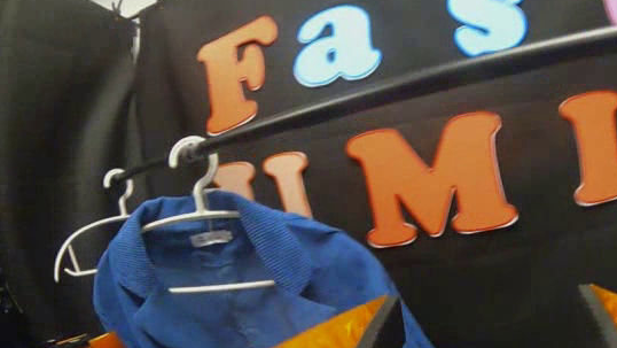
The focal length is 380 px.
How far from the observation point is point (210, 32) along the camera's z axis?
1095 mm

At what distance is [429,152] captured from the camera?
2.911 ft

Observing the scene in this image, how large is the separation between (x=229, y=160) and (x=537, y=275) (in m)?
0.906

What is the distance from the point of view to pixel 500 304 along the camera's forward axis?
2.758 feet

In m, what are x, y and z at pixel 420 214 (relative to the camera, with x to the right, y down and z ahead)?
(0.276, 0.116, 0.892)

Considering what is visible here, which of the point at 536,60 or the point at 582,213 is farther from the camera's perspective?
the point at 582,213

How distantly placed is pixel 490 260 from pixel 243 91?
2.804 feet

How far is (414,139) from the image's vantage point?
89.7 centimetres

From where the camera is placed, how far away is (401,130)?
0.907 m

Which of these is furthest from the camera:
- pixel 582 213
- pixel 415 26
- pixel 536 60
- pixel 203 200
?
pixel 415 26

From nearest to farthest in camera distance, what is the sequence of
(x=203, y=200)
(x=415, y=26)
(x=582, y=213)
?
(x=203, y=200) < (x=582, y=213) < (x=415, y=26)

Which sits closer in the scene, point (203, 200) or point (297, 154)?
point (203, 200)

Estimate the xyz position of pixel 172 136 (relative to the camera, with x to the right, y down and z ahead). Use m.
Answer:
(-0.451, -0.116, 1.128)

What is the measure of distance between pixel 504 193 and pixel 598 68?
19.03 inches

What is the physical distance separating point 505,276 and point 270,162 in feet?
2.324

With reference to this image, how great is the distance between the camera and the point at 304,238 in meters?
0.437

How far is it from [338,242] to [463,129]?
58.1cm

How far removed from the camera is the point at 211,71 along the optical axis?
42.50 inches

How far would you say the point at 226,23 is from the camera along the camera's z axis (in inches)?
42.42

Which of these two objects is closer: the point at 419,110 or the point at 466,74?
the point at 466,74

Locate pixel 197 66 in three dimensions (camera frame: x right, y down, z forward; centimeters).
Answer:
(-38.0, -35.4, 110.1)

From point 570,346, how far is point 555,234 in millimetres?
431

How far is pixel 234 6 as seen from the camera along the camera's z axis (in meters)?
1.073
